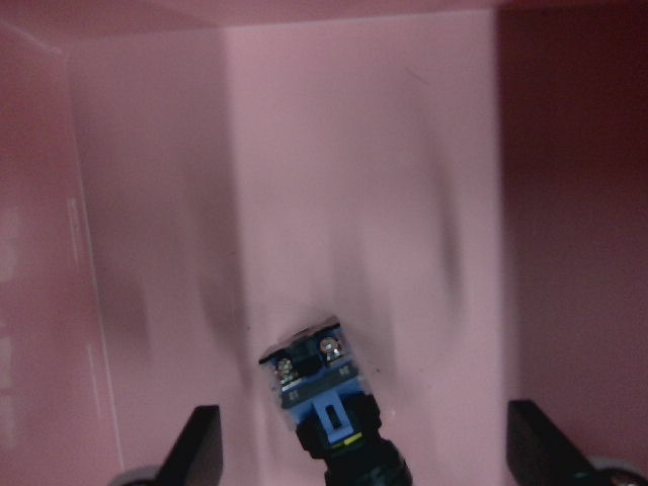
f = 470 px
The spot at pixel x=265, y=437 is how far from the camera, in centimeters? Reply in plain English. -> In this image, the depth of the spot at pixel x=265, y=437 is roughly 19.1 cm.
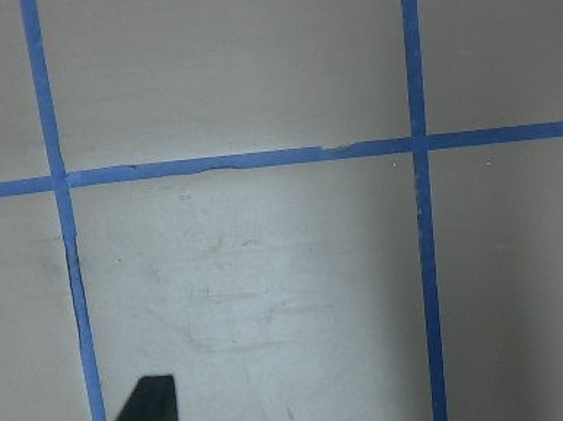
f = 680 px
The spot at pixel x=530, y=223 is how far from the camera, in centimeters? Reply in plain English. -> In this image, the depth of the spot at pixel x=530, y=223 is roughly 44.0 cm.
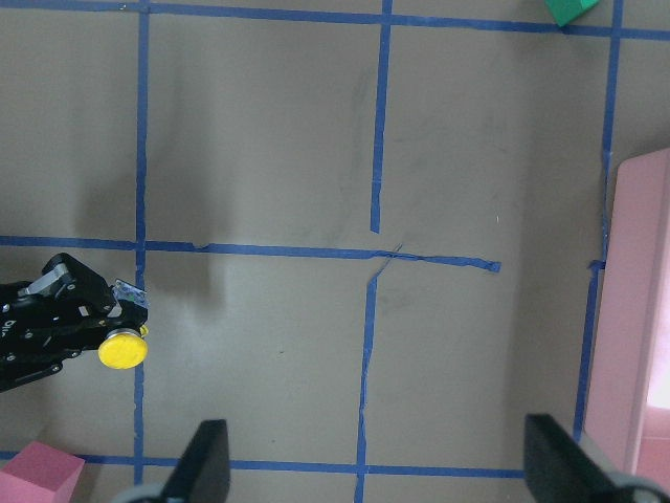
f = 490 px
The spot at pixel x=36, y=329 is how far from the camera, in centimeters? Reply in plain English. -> In this image, the depth of the spot at pixel x=36, y=329 is roughly 35.8 cm.
